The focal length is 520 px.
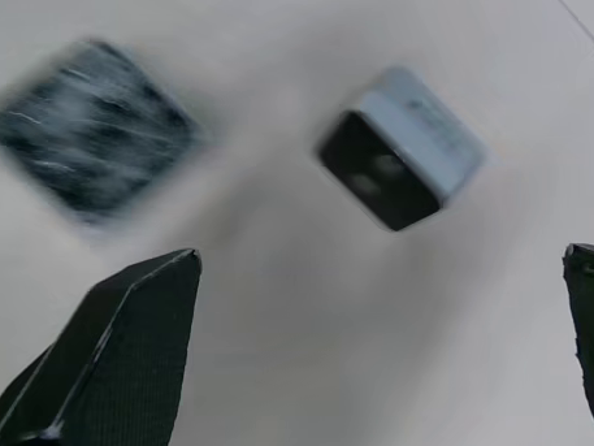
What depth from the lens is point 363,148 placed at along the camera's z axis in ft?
0.493

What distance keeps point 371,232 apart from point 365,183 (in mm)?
18

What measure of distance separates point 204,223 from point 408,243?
6.6 cm

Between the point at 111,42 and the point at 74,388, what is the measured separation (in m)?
0.126

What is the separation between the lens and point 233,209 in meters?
0.155

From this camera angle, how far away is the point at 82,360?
0.063m

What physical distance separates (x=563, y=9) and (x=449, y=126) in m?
0.139

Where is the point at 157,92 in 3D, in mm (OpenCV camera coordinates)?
(-37, -35, 140)

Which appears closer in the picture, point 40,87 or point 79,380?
point 79,380

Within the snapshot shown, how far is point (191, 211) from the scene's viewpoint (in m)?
0.149

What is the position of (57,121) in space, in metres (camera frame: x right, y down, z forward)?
(-0.059, -0.025, 0.132)

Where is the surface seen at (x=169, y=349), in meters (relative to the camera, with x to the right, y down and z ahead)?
(-0.021, 0.021, 0.086)

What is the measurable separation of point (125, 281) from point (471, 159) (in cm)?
11.3

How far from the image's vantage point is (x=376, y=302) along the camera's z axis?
0.511ft

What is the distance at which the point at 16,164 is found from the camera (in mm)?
126

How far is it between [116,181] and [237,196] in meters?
0.037

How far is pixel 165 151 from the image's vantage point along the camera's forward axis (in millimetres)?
136

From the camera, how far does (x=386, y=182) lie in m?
0.153

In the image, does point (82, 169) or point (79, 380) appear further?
point (82, 169)

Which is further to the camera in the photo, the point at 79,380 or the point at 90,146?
the point at 90,146

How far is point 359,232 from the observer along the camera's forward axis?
0.547 feet
